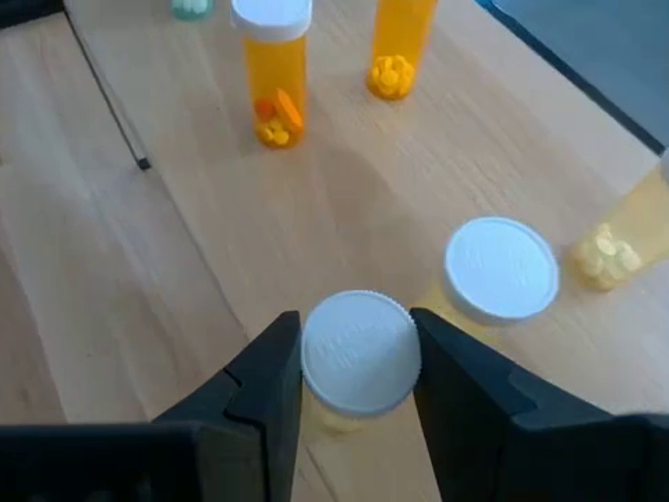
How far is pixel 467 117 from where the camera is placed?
21.4cm

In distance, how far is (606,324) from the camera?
0.559 ft

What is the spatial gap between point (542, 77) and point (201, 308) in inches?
9.89

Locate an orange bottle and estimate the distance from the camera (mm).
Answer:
(272,69), 159 mm

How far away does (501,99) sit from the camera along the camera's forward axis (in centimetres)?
22.2

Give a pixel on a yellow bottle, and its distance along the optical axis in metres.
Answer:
(360,360), 0.093 metres

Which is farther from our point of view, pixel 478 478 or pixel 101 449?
pixel 478 478

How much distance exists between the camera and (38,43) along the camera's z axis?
0.424 metres

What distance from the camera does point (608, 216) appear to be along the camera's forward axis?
0.535ft

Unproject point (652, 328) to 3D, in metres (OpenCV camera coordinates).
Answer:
(0.118, 0.029, 0.171)

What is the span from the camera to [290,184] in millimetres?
189

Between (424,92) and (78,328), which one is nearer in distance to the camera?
(424,92)

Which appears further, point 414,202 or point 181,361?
point 181,361

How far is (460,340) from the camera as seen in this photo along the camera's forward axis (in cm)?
8.8

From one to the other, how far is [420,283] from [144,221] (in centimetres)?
25.0

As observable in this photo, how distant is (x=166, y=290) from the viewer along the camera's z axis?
31.8cm

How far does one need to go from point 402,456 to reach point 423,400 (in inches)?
2.56

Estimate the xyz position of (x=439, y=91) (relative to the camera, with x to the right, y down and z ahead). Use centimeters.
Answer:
(5.1, -7.7, 22.1)

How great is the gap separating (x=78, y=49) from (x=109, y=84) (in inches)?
11.17
